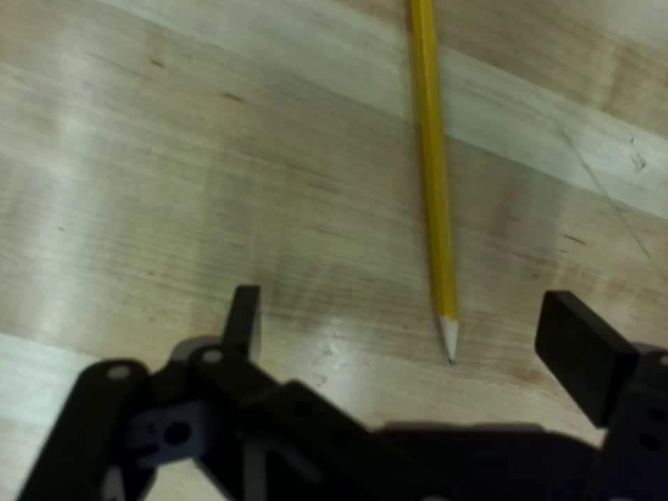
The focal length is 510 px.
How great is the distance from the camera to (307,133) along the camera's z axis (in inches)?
6.59

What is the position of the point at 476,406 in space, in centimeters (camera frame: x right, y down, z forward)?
(5.3, 5.8, 19.3)

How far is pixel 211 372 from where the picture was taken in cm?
10.6

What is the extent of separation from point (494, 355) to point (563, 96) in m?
0.095

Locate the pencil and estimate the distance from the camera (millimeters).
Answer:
(433, 174), 171 millimeters

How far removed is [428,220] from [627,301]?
3.42 inches

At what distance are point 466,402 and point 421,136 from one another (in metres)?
0.099

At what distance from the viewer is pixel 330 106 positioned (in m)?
0.168

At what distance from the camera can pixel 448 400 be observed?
19.0 centimetres

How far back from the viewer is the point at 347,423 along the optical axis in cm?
8.7

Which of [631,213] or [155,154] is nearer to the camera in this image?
[155,154]

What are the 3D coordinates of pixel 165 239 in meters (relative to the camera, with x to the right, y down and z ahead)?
(-0.055, -0.004, 0.163)

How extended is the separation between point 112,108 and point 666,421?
0.522ft

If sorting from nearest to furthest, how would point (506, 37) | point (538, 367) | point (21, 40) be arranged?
1. point (21, 40)
2. point (506, 37)
3. point (538, 367)

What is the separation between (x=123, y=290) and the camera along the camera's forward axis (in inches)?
6.41

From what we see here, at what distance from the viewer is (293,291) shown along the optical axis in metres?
0.174

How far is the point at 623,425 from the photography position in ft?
0.294

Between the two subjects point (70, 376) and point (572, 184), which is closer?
point (70, 376)
